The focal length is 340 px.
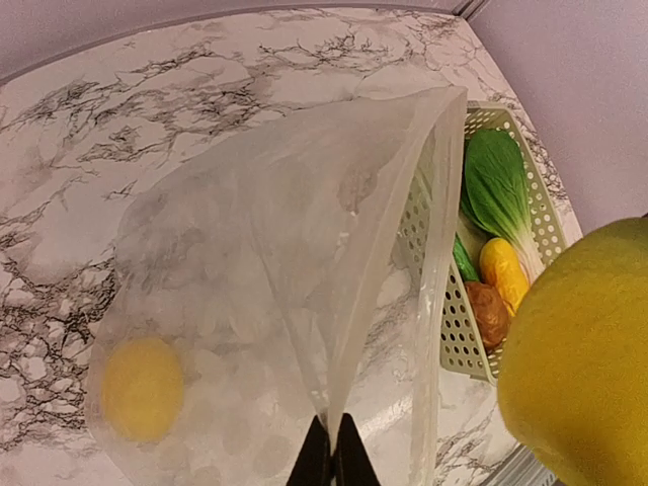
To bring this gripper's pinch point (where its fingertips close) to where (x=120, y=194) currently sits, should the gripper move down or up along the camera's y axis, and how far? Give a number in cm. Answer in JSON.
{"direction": "up", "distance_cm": 10.6}

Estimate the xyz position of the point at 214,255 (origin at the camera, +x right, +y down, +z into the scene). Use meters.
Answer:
(-0.107, 0.005, 0.303)

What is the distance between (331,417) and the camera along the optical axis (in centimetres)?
8.2

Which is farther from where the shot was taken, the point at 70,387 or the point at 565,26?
the point at 565,26

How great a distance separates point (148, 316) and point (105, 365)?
0.202 ft

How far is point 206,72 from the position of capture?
34.3cm

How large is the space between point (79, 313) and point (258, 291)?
0.564 feet

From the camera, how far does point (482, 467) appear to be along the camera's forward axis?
1.145 feet

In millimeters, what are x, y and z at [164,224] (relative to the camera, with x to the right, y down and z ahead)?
(-156, -24, 295)

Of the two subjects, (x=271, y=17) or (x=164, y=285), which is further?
(x=271, y=17)

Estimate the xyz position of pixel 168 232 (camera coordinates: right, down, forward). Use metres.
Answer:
(-0.151, -0.016, 0.295)

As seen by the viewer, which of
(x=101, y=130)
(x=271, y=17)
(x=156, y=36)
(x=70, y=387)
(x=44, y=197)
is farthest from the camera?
(x=271, y=17)

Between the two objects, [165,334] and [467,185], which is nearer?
[165,334]

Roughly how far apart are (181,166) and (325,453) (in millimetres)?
310

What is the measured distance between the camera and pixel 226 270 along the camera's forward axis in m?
0.30

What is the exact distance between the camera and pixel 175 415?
10.31 inches

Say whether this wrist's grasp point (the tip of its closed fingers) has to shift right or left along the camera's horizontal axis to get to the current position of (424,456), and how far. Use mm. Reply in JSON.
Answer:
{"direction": "right", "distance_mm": 108}

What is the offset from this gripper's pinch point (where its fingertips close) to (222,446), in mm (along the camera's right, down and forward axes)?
(-101, 128, 178)

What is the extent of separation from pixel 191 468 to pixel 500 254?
1.289 feet

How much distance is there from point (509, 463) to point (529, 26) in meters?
0.74

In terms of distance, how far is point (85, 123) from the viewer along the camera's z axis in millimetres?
283

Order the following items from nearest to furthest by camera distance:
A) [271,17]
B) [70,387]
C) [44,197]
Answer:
[70,387] → [44,197] → [271,17]

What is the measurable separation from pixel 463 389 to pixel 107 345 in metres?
0.38

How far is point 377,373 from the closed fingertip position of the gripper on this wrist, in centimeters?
26.6

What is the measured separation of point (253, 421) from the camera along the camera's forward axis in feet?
0.93

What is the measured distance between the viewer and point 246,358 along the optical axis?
0.29 m

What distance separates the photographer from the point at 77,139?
0.28 meters
